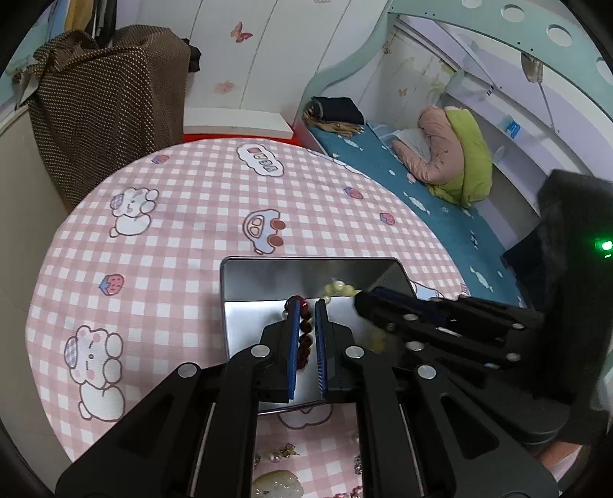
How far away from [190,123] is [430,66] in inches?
68.28

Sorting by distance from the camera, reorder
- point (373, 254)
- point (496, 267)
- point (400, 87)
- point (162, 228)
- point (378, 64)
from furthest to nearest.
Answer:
point (400, 87), point (378, 64), point (496, 267), point (373, 254), point (162, 228)

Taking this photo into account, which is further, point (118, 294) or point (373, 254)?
point (373, 254)

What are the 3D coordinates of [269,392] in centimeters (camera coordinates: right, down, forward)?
(-1.2, 4.5, 6.3)

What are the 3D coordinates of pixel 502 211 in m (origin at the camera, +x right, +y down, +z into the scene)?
(1.381, -0.251, 1.225)

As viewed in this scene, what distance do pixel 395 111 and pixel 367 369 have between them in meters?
1.94

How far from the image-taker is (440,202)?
47.67 inches

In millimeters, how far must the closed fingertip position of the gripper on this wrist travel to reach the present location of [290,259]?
37

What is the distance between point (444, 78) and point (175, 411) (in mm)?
2248

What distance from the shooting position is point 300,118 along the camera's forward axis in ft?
4.40

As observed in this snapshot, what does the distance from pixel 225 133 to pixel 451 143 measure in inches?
49.76

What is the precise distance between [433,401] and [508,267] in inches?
62.46

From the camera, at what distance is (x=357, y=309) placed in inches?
5.94

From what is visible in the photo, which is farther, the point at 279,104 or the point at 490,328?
the point at 279,104

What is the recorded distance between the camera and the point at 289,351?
0.08 metres

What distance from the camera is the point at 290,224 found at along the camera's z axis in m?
0.27

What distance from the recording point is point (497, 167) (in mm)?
1162

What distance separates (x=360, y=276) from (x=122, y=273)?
21.6cm

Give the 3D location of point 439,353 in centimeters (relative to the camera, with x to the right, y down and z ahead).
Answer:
(5.7, 4.6, 8.1)

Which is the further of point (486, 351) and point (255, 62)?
point (255, 62)

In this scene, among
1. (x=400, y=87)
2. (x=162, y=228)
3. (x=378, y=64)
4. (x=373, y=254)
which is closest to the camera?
(x=162, y=228)

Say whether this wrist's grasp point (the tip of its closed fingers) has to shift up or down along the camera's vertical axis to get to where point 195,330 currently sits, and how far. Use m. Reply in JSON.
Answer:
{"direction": "down", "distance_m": 0.032}

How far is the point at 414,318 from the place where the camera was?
11.5 cm

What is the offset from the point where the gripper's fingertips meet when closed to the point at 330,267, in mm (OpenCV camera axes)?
(18, -20, 43)

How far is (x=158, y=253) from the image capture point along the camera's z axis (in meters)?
0.19

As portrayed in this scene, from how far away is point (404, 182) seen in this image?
1.16 m

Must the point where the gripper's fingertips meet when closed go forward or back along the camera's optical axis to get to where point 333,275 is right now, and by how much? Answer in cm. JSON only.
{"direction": "forward", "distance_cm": 5.5}
